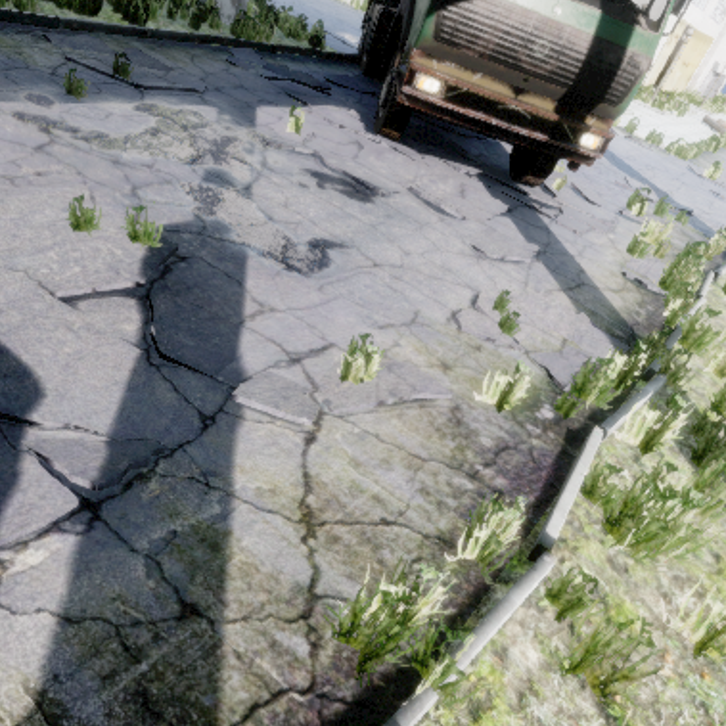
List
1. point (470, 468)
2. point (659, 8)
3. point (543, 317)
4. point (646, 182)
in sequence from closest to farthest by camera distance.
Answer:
point (470, 468), point (543, 317), point (646, 182), point (659, 8)

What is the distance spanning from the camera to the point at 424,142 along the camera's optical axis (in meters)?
10.3

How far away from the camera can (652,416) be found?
459cm

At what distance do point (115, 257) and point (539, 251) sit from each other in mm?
5209

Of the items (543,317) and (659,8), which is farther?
(659,8)

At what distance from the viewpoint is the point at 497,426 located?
14.2ft

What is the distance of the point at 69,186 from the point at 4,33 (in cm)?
444

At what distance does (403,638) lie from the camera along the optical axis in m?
2.46

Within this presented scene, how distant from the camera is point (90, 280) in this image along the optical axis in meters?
4.05

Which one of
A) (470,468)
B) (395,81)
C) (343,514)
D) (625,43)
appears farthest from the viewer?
(395,81)

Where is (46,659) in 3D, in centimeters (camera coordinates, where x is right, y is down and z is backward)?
(-116, 109, -218)

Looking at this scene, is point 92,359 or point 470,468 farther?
point 470,468

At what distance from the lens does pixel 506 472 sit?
394 centimetres

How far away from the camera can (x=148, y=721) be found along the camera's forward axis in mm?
2124

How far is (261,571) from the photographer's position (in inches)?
109

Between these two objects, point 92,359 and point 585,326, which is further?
point 585,326

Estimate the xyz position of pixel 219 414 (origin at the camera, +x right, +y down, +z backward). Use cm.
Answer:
(-83, 31, -353)

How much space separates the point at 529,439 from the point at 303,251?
264 cm

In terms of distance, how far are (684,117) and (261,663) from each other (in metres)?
37.5

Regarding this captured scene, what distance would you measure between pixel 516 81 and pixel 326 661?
7542mm

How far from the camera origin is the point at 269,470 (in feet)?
10.8

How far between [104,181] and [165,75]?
4003 mm

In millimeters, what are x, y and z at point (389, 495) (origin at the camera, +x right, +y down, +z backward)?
(151, 755, -3432)
